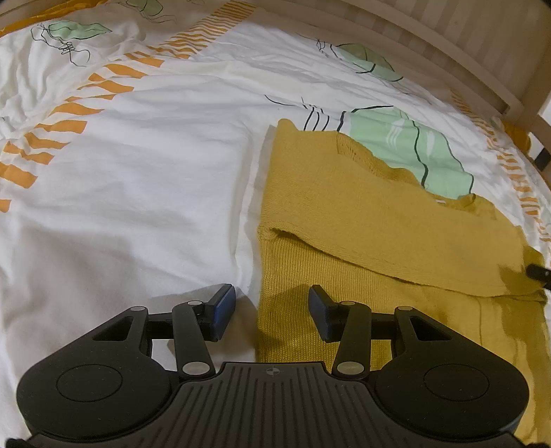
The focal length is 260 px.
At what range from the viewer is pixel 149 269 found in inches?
5.27

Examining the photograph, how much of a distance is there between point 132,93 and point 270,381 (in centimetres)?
31.3

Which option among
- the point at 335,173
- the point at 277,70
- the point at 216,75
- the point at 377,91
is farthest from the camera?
the point at 377,91

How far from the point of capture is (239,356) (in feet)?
0.39

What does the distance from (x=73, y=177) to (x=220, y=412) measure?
201 mm

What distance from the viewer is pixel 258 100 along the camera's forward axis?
29.6 cm

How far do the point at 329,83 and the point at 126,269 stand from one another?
0.40 meters

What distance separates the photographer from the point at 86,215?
141 mm

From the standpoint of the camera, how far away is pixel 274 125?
0.855ft

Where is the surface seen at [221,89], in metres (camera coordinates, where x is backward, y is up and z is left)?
(-0.290, 0.169, 0.066)

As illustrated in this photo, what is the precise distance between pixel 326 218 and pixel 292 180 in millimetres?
40

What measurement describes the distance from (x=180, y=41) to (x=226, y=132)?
36.0 centimetres

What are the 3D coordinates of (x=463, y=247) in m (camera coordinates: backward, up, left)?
(-0.217, -0.023, -0.193)

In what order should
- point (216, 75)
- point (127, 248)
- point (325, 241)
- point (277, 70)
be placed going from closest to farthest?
point (127, 248), point (325, 241), point (216, 75), point (277, 70)

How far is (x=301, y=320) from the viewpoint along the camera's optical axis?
0.14m

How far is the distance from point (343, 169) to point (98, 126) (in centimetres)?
24.5

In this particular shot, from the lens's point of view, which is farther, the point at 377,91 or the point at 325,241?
the point at 377,91

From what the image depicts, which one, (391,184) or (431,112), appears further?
(431,112)

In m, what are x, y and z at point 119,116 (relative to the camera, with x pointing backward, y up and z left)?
(-0.214, 0.111, 0.158)

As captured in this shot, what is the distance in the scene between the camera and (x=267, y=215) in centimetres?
17.0

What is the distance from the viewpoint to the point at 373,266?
175 millimetres

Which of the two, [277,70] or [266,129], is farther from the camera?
[277,70]

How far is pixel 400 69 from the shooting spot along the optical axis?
67.5 cm
